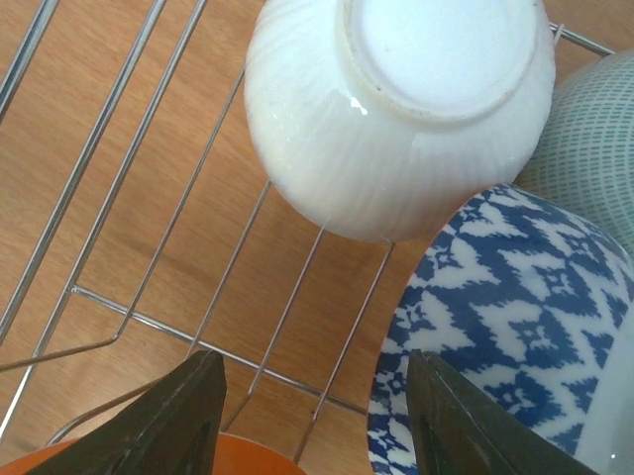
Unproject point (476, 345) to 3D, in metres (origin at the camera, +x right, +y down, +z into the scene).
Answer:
(0.037, 0.025, 0.088)

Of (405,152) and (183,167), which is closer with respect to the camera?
(405,152)

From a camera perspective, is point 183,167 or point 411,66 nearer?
point 411,66

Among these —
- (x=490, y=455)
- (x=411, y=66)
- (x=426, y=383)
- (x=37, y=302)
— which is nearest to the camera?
(x=490, y=455)

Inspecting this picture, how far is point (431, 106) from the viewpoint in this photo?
10.5cm

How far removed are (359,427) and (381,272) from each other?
0.258ft

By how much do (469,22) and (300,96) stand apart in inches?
1.96

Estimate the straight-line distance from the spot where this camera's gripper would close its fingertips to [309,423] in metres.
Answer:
0.115

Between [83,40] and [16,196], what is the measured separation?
0.276 ft

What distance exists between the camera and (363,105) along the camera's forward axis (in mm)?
108

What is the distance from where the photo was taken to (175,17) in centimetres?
19.3

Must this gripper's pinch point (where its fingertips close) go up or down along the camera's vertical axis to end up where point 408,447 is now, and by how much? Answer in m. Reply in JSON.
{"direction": "down", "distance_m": 0.020}

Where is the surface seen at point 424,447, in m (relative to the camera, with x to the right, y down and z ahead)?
(0.024, 0.046, 0.083)

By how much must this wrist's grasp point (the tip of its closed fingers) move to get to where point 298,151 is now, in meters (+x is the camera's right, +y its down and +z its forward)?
(-0.005, -0.060, 0.027)

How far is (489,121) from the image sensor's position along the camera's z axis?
11.2 centimetres

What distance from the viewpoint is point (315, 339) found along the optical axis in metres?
0.194

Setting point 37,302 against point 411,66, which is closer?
point 411,66

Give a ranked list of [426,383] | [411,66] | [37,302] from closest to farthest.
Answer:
1. [426,383]
2. [411,66]
3. [37,302]

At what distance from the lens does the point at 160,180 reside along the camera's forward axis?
0.192 metres

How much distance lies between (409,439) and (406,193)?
69 millimetres

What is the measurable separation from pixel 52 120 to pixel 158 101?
0.175 feet

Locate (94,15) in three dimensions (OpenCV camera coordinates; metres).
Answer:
(-0.109, -0.109, 0.191)

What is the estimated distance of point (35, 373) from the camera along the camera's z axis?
0.189 meters

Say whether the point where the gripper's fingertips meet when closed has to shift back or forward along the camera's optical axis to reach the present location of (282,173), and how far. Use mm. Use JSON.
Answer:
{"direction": "forward", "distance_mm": 37}

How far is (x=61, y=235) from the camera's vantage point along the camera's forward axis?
19.0 cm

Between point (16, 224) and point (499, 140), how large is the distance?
0.708 feet

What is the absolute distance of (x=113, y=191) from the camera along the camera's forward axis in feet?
0.624
